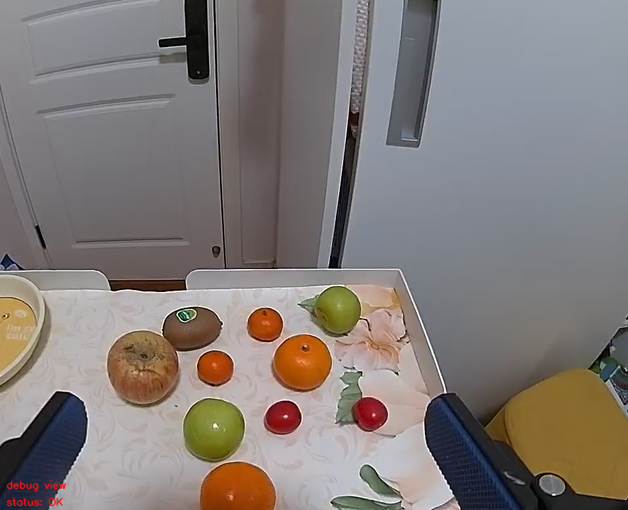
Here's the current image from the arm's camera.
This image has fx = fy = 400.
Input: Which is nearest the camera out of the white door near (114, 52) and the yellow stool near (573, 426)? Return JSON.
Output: {"answer": "yellow stool"}
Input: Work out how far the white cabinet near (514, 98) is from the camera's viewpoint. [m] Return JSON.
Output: {"answer_m": 0.466}
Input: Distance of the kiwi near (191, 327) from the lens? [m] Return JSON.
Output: {"answer_m": 0.404}
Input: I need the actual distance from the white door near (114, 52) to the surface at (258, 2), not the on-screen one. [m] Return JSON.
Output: {"answer_m": 0.456}
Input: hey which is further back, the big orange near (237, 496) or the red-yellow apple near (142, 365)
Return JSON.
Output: {"answer": "red-yellow apple"}
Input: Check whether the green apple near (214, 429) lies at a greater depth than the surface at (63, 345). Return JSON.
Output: {"answer": false}
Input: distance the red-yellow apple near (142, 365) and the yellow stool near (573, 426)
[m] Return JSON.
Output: {"answer_m": 0.895}
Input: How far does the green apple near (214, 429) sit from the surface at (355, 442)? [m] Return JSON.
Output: {"answer_m": 0.136}
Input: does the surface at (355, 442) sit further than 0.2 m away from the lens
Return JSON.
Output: {"answer": true}
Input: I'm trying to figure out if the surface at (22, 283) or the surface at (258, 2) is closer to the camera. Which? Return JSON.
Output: {"answer": "surface at (22, 283)"}
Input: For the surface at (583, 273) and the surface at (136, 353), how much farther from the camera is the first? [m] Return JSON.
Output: {"answer_m": 0.379}
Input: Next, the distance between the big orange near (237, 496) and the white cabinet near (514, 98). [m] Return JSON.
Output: {"answer_m": 0.550}
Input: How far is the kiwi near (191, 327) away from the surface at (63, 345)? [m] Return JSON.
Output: {"answer_m": 0.164}
